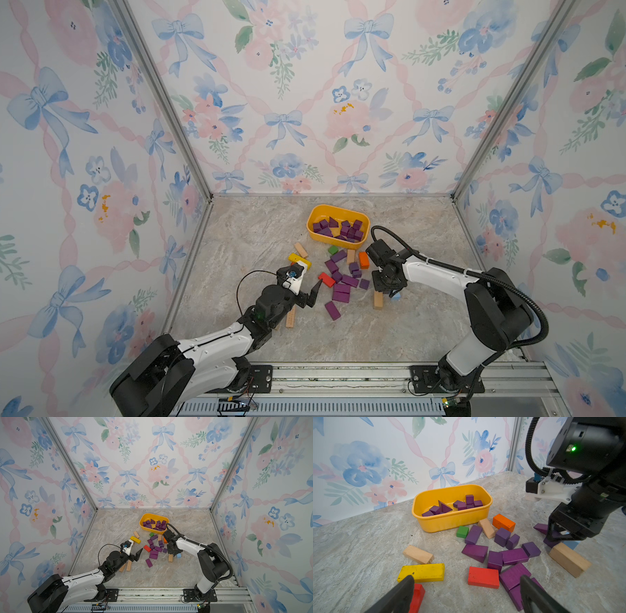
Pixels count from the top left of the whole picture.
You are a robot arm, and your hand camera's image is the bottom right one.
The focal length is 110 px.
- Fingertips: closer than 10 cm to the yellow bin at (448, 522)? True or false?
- false
